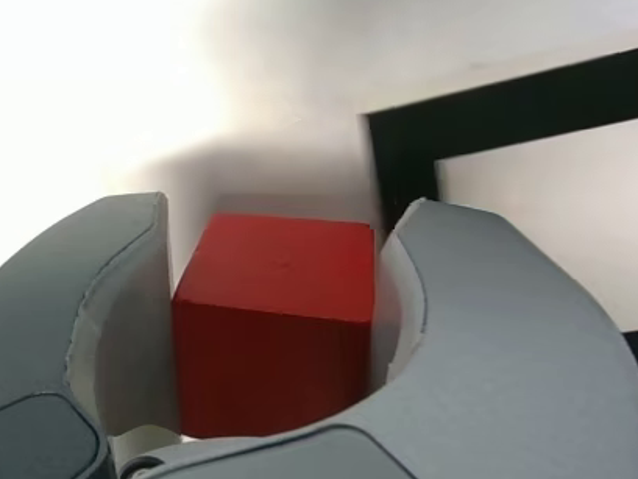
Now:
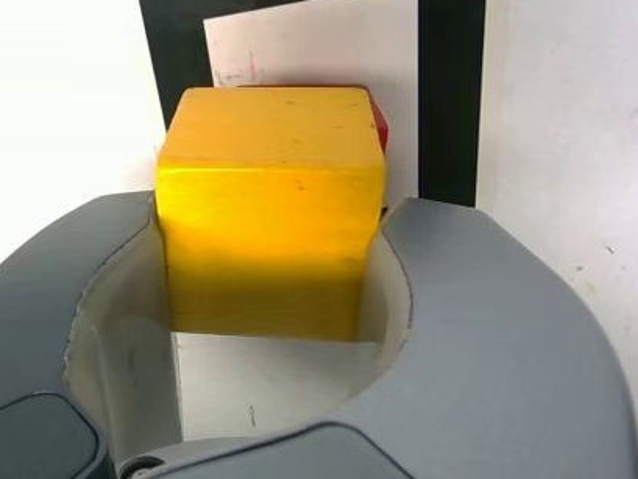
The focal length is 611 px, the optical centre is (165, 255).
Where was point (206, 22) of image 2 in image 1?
[442, 163]
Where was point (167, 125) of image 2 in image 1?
hidden
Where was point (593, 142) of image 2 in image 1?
out of view
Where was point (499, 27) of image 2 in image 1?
out of view
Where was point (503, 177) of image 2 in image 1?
out of view
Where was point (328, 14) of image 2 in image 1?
[587, 146]
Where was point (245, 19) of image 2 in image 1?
[488, 157]
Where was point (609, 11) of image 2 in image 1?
out of view
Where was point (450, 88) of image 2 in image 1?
out of view
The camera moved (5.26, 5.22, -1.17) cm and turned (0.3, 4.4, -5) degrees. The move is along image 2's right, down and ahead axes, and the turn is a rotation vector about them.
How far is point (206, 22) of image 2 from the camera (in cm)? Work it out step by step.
In image 1: (442, 163)
Lens distortion: small
Corrected for the turn = (442, 163) rotated by (-0.3, -4.4, 5) degrees = (394, 191)
Shift in x = 394 - 206 = 188 px
Pixels from centre = 394 - 165 = 229 px
Depth = (focal length · move right - pixels from centre · move ahead) / shift = (611 · 5.26 - 229 · (-1.17)) / 188 = (3213.86 - (-267.93)) / 188 = 3481.79 / 188 = 18.5 cm
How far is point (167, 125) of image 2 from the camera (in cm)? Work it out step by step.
In image 1: hidden, so can't triangulate
Estimated depth ≈ 20.2 cm
